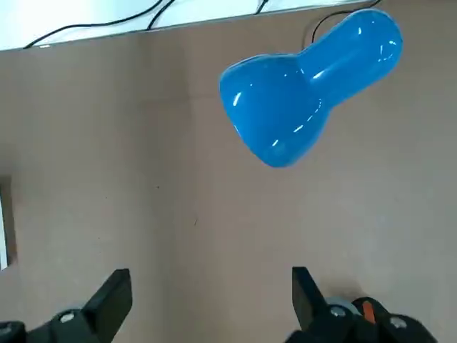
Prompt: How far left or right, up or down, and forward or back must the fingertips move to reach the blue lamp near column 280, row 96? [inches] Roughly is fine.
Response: Right by 2 inches, up by 4 inches, forward by 3 inches.

